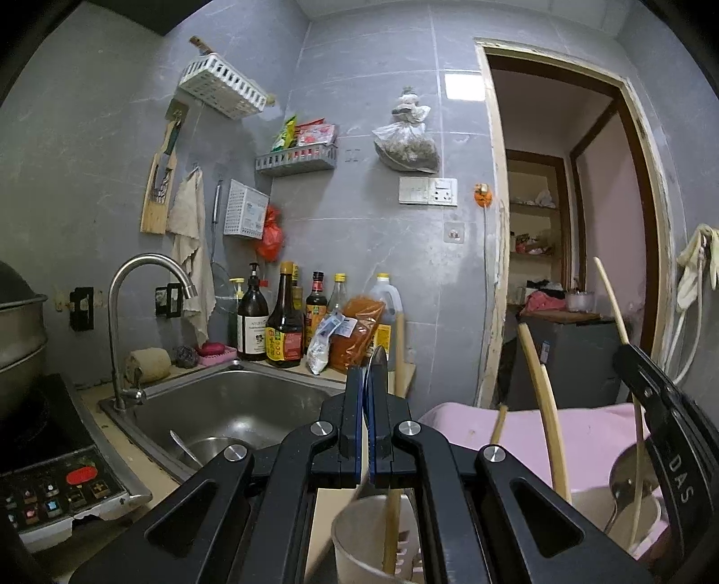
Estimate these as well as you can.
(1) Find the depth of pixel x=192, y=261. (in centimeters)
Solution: Somewhere near 56.3 centimeters.
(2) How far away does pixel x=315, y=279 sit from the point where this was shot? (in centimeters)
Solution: I'd estimate 80.0 centimeters.
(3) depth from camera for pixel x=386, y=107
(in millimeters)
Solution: Somewhere near 759 millimeters.
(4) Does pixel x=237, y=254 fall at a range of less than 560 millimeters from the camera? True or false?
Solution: false
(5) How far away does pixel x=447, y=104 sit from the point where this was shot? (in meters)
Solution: It's about 0.701 meters away.
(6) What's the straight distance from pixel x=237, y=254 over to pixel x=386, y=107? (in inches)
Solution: Roughly 27.2 inches.
